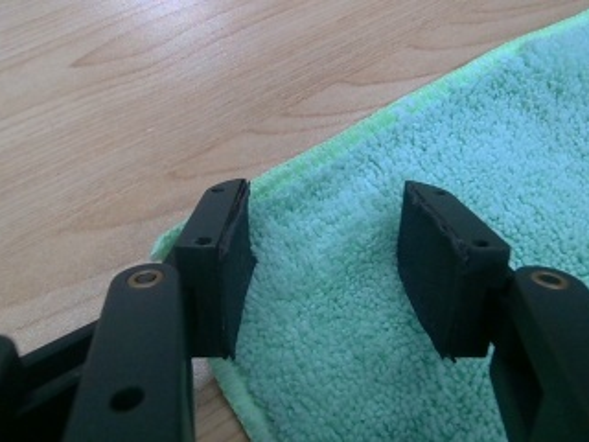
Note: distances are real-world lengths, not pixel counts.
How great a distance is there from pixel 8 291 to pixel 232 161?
7.0 cm

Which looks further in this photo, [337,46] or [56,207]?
[337,46]

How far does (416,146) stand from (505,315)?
56 millimetres

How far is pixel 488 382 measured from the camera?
87 millimetres

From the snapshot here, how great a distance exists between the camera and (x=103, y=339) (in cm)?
5.8

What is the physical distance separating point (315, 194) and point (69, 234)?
70 millimetres

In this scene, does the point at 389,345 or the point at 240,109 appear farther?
the point at 240,109

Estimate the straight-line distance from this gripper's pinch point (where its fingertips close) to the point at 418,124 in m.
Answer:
0.039

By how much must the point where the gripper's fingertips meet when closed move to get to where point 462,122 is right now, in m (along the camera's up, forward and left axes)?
(0.031, 0.005, -0.038)

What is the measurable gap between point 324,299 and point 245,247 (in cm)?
2.2

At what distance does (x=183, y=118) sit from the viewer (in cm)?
12.7

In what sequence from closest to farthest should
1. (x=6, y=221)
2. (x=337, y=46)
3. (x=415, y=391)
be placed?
1. (x=415, y=391)
2. (x=6, y=221)
3. (x=337, y=46)

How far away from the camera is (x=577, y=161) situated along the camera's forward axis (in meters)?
0.110

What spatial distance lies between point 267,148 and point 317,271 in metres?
0.046

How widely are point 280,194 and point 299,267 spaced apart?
20mm

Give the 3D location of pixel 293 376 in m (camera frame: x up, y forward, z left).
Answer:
(-0.034, 0.088, 0.000)

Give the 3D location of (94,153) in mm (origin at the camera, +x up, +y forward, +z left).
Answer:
(20, 122, 61)

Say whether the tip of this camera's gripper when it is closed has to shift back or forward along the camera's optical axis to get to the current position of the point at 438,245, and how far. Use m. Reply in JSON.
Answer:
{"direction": "back", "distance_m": 0.033}

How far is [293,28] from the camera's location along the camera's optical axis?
5.59 inches

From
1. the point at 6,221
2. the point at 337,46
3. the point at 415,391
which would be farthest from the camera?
the point at 337,46

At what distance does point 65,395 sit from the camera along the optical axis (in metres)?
0.061

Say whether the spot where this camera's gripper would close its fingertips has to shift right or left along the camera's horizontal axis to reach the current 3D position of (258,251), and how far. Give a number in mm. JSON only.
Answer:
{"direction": "left", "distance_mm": 20}

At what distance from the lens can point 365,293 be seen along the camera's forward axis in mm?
95

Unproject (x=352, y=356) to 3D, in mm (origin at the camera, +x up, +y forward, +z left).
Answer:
(-30, 90, -13)

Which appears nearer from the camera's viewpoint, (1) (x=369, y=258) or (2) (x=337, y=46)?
(1) (x=369, y=258)

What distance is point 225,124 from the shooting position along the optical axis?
0.126m

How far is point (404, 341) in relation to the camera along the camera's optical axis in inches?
3.57
